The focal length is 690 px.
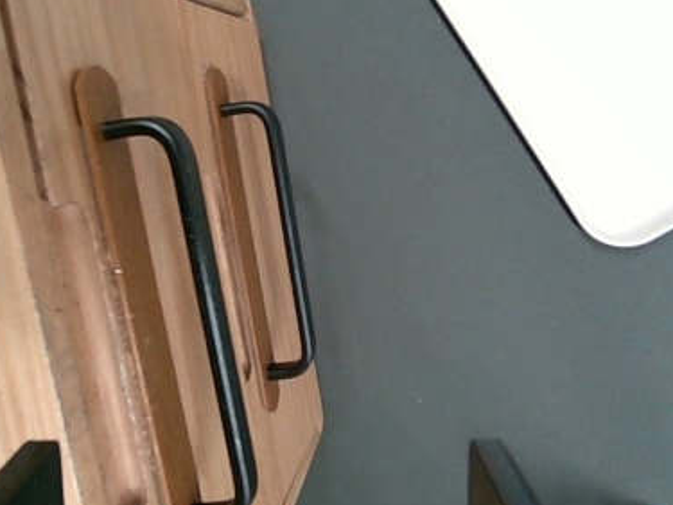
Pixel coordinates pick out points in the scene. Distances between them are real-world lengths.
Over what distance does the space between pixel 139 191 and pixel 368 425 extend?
1.173 ft

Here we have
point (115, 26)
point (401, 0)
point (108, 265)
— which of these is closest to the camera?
point (108, 265)

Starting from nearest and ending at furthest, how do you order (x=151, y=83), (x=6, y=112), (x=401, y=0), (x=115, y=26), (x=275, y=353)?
(x=6, y=112)
(x=115, y=26)
(x=151, y=83)
(x=275, y=353)
(x=401, y=0)

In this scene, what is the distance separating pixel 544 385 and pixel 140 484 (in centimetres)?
37.0

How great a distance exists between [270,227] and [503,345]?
8.28 inches

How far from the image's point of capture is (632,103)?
0.48 metres

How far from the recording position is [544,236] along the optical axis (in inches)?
20.30

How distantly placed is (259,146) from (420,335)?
203 millimetres

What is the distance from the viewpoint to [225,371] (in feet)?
0.88

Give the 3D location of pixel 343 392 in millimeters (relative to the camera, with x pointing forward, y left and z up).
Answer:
(573, -5, -114)

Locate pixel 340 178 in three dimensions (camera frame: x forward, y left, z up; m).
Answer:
(0.530, -0.002, 0.057)

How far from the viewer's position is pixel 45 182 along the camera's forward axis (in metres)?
0.22

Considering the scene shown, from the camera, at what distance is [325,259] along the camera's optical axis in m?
0.55

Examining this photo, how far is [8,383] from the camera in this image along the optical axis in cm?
21.8

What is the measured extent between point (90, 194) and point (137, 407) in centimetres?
8.1

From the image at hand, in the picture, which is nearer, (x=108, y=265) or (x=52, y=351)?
(x=52, y=351)

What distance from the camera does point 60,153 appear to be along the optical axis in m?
0.23

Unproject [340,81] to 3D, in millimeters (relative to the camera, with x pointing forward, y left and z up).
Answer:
(511, -2, 127)

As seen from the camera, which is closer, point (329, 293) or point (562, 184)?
point (562, 184)

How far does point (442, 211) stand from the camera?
52.3cm

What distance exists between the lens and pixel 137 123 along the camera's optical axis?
0.25m

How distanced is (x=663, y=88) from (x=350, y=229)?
24.0cm
